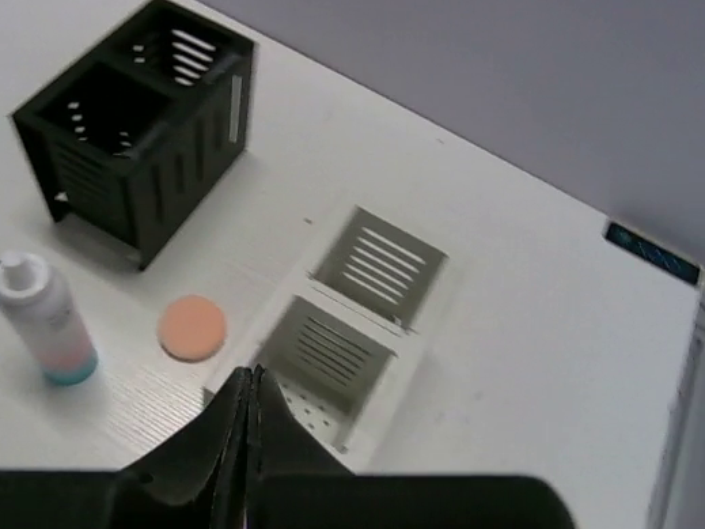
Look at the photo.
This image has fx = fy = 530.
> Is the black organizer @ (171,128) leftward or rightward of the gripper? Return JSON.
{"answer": "left"}
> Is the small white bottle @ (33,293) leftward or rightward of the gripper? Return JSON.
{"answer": "left"}
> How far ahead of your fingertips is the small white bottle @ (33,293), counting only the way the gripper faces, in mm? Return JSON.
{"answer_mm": 135}
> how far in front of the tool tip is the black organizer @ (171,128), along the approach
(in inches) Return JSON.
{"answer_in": 11.4}
